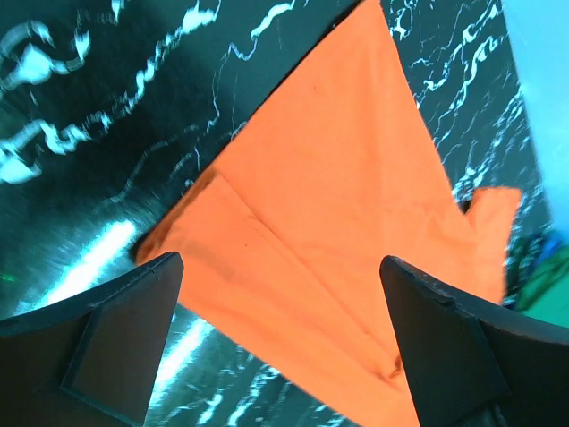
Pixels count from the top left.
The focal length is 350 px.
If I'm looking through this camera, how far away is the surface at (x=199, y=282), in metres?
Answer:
About 0.277 m.
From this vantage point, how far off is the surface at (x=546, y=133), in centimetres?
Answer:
About 60.7 cm.
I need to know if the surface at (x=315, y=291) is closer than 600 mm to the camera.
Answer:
yes
